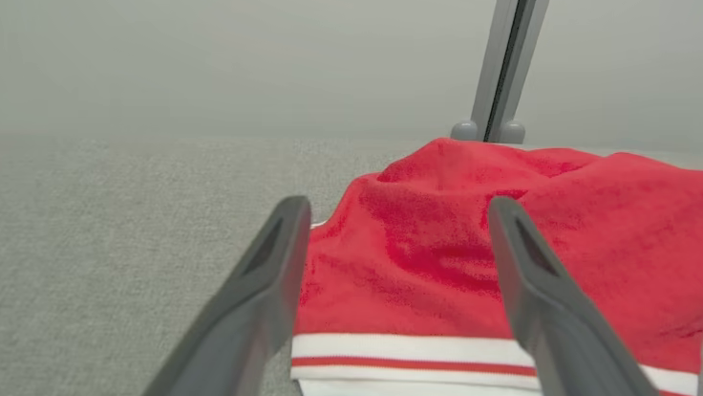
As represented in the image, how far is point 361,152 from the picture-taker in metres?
0.346

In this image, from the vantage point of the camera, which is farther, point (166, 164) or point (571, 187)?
point (166, 164)

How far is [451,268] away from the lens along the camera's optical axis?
20.9 cm

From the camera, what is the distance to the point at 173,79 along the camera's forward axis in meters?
0.616

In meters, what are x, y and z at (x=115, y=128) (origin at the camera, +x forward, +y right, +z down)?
(0.654, -0.310, -0.092)

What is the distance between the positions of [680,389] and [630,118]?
0.611 meters

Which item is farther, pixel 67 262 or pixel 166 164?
pixel 166 164

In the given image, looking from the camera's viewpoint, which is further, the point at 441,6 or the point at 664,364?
the point at 441,6

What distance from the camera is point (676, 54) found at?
0.603 m

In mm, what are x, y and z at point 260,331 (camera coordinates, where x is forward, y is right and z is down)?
(78, -14, 21)

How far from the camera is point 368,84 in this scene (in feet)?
2.041

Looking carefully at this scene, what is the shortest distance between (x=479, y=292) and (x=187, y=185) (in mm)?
190

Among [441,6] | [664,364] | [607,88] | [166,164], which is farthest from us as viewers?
[607,88]

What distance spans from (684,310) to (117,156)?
341mm

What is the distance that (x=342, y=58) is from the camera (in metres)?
0.601

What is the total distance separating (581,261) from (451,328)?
6.3cm

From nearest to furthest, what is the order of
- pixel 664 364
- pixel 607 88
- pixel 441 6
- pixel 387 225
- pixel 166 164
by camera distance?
1. pixel 664 364
2. pixel 387 225
3. pixel 166 164
4. pixel 441 6
5. pixel 607 88

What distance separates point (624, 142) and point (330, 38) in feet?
1.583

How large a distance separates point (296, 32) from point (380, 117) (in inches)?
6.23

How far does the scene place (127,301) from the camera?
0.739ft

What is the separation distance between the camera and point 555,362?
67 mm

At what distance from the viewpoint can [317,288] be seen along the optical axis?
214mm

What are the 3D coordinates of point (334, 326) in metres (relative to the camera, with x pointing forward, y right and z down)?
(0.200, -0.007, 0.054)
